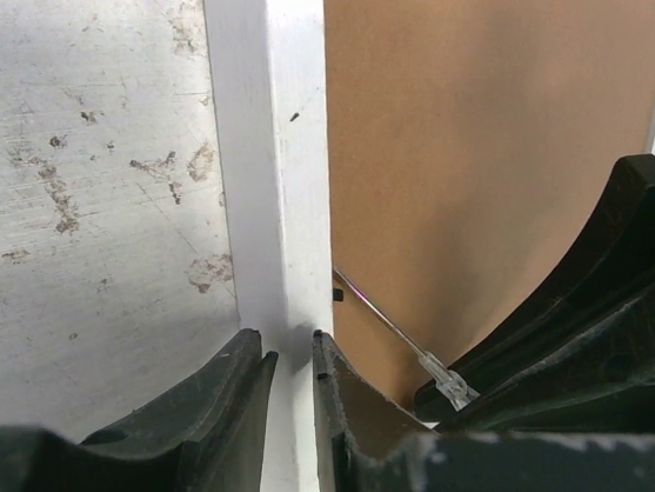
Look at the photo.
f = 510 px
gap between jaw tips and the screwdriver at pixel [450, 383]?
7.3 centimeters
